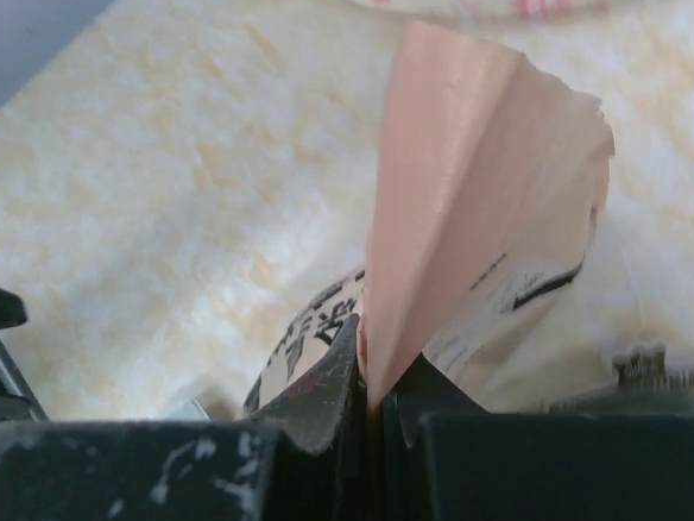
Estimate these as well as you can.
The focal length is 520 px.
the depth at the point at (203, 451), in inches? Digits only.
1.3
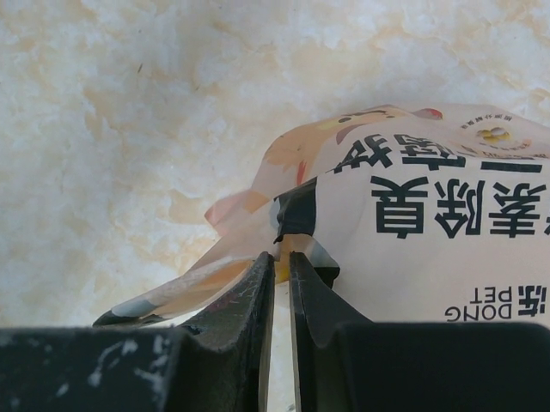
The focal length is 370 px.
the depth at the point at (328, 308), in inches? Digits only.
3.4
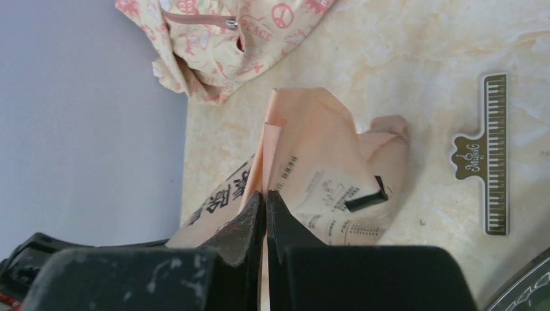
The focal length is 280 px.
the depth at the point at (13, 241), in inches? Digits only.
18.5
